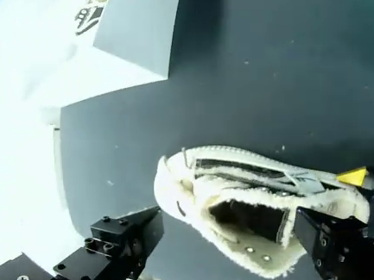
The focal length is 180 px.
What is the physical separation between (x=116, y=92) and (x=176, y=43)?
0.141m

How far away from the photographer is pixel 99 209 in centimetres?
37.0

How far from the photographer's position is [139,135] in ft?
0.972

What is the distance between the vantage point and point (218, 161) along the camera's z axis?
0.209 m

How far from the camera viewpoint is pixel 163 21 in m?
0.230

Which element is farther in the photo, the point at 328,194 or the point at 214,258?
the point at 214,258

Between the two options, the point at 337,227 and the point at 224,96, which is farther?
the point at 224,96

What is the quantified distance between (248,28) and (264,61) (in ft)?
0.196

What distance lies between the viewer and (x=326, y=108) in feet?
0.570

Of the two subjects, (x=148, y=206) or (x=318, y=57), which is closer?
(x=318, y=57)

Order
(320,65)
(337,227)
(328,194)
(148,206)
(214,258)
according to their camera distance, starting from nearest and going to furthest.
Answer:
(337,227)
(328,194)
(320,65)
(214,258)
(148,206)

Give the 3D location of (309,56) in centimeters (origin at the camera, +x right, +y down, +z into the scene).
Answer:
(15.1, -11.3, 17.9)

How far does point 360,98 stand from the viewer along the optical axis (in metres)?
0.149

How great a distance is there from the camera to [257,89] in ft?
0.698

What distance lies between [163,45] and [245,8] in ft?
0.443

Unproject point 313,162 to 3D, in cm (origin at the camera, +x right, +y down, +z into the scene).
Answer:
(15.3, 2.7, 18.3)

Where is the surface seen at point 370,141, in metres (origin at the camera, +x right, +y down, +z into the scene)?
(0.228, -0.001, 0.144)

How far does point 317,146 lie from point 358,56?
0.484ft

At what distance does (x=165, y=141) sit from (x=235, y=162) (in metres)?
0.114

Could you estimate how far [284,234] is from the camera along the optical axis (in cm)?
13.0

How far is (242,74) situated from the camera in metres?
0.221

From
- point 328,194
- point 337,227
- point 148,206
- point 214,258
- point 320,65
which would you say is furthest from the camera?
point 148,206

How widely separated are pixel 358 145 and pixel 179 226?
28.9 cm
